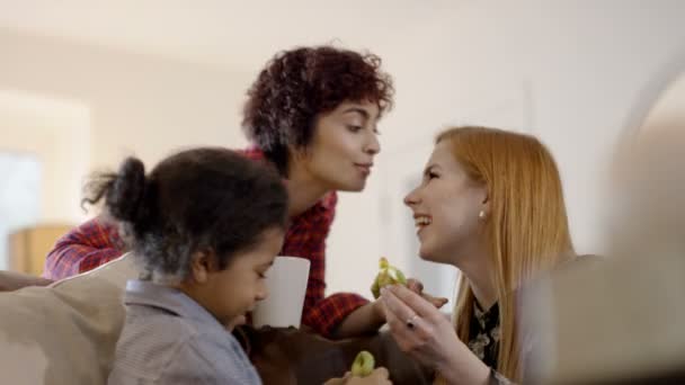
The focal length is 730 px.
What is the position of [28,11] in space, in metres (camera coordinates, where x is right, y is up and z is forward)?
(-1.42, 0.82, 3.29)

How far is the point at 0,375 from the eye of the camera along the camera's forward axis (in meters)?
0.87

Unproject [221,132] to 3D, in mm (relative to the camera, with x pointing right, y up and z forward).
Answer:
(-668, 333, 4008)

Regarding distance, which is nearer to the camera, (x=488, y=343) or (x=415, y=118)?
(x=488, y=343)

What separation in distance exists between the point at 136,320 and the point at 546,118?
2.22 metres

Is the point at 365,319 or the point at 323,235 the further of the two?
the point at 323,235

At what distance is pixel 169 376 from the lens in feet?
2.63

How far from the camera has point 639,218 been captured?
21 cm

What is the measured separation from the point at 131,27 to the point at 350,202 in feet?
4.70

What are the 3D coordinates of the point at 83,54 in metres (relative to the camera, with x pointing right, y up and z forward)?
(-1.29, 0.69, 3.62)

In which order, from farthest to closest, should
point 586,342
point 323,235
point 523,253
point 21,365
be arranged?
point 323,235, point 523,253, point 21,365, point 586,342

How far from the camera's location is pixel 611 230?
216mm

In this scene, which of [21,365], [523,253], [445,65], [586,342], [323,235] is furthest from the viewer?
[445,65]

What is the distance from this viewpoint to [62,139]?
3.79 metres

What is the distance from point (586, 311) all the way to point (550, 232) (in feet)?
3.35

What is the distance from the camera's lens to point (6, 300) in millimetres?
965

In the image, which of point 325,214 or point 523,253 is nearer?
point 523,253

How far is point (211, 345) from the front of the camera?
83 centimetres

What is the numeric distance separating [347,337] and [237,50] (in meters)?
2.82

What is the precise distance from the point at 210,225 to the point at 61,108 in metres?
3.04

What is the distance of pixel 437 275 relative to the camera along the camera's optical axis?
10.5 feet

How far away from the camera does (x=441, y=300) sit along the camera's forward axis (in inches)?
47.6

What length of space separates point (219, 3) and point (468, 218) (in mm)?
2345
